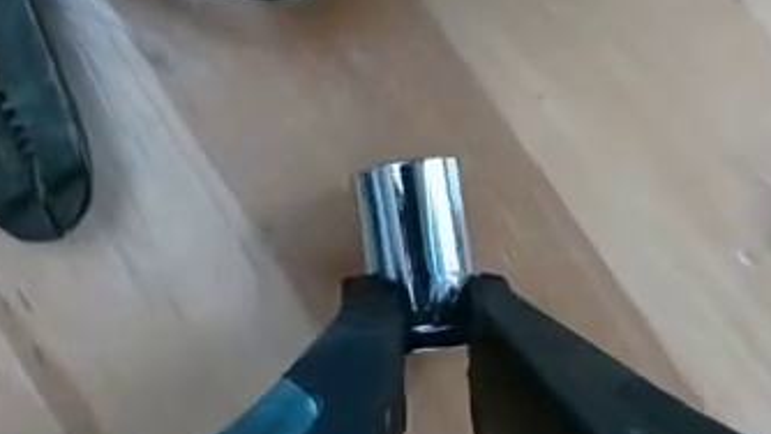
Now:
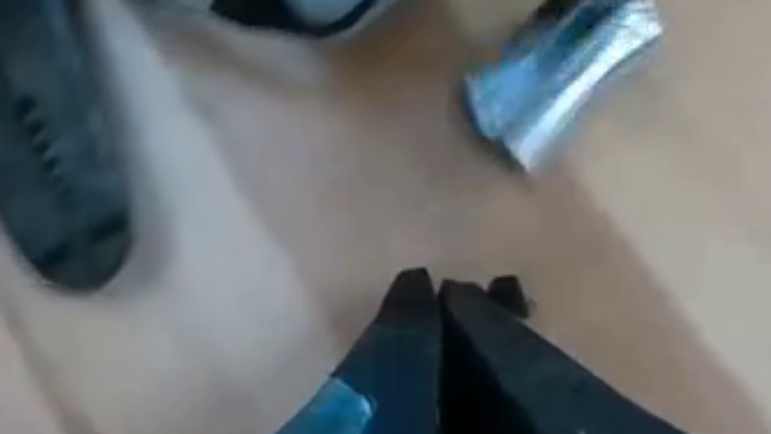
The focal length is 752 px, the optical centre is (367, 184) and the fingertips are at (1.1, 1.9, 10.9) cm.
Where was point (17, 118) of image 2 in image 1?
out of view
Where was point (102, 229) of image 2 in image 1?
[64, 179]
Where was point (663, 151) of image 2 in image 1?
[587, 106]
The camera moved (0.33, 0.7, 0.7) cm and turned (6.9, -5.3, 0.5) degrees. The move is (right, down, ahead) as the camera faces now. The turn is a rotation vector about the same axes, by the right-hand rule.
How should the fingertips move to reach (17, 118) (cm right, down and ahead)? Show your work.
Match in image 1: out of view, so can't triangulate
Estimated depth ≈ 11.3 cm
Right of the camera = (x - centre x) * depth / focal length = (17 - 367) * 11.3 / 752 = -5.3 cm
Down from the camera = (y - centre y) * depth / focal length = (118 - 184) * 11.3 / 752 = -1.0 cm
Offset = (right, down, depth) - fingertips = (-5.3, -1.0, 11.3) - (1.1, 1.9, 10.9) = (-6.4, -2.9, 0.4) cm
Between the fingers? no
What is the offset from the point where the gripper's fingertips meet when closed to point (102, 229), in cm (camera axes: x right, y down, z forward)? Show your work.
Match in image 1: (64, 179)
Lens distortion: small
With the camera's turn undone = (64, 179) rotated by (-6.9, 5.3, -0.5) degrees = (141, 271)
Disparity in y = 271 - 229 = 42 px
Pixels from centre = 271 - 184 = 87 px
Depth = (focal length * move down - pixels from centre * move ahead) / disparity = (752 * 0.7 - 87 * 0.7) / 42 = (526.4 - 60.9) / 42 = 465.5 / 42 = 11.1 cm
Right of the camera = (x - centre x) * depth / focal length = (102 - 367) * 11.1 / 752 = -3.9 cm
Down from the camera = (y - centre y) * depth / focal length = (229 - 184) * 11.1 / 752 = 0.7 cm
Offset = (right, down, depth) - fingertips = (-3.9, 0.7, 11.1) - (1.1, 1.9, 10.9) = (-5.0, -1.2, 0.2) cm
Between the fingers? maybe
